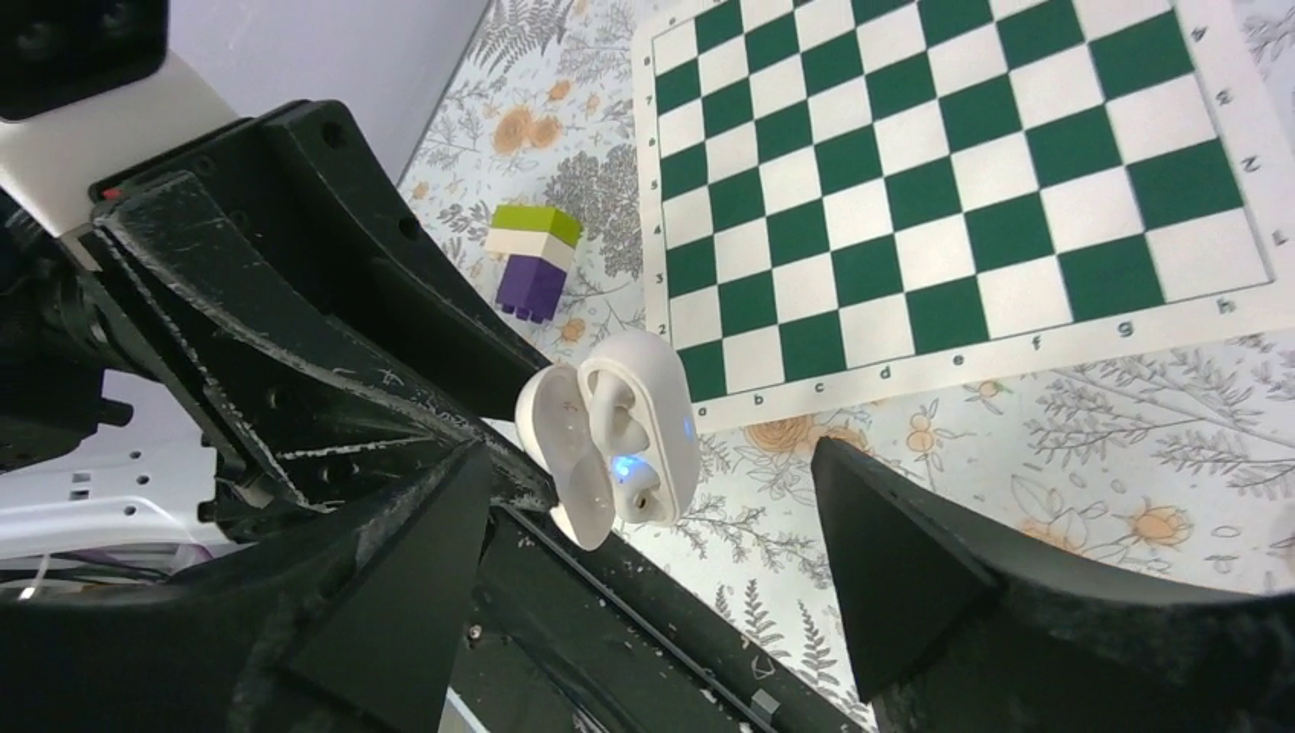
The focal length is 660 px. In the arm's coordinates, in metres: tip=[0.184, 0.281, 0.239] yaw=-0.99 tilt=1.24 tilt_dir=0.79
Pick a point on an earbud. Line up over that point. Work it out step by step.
Earbud: pixel (617, 431)
Spot straight below the gripper: (897, 523)
Offset right in the picture ≈ -0.022 m
Offset up in the picture ≈ 0.012 m
Picture right, in the arm's axes = (cos(yaw), sin(yaw)) = (cos(-0.99), sin(-0.99)) = (0.549, -0.836)
Picture up, in the arm's axes = (-sin(yaw), cos(yaw)) = (0.836, 0.549)
Move = offset right * picture right + offset up * picture up = -0.022 * (0.549, -0.836) + 0.012 * (0.836, 0.549) = (-0.002, 0.025) m
New position = tip + move = (0.184, 0.281) + (-0.002, 0.025) = (0.182, 0.306) m
Length of the move = sqrt((-0.002)^2 + 0.025^2) = 0.025 m
Lined up to begin with (within 0.02 m)? 0.025 >= 0.02, so no
